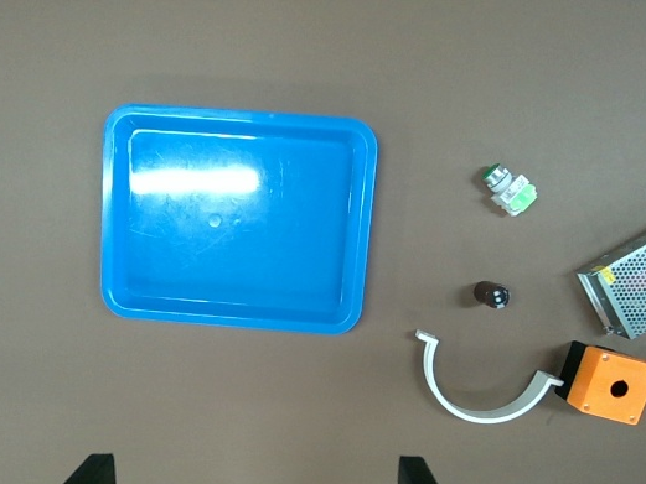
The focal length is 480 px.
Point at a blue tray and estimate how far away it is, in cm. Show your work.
Position in the image: (237, 211)
Opposite edges: (103, 208), (368, 228)
Size in pixels = √((368 - 103)² + (228 - 208)²) = 266 px
Real size ≈ 33.0 cm
Depth = focal length × real size / size in pixels = 480 × 33.0 / 266 = 59.5 cm
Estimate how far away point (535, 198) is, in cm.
57.4
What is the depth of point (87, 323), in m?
0.649
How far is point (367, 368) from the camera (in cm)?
64.6
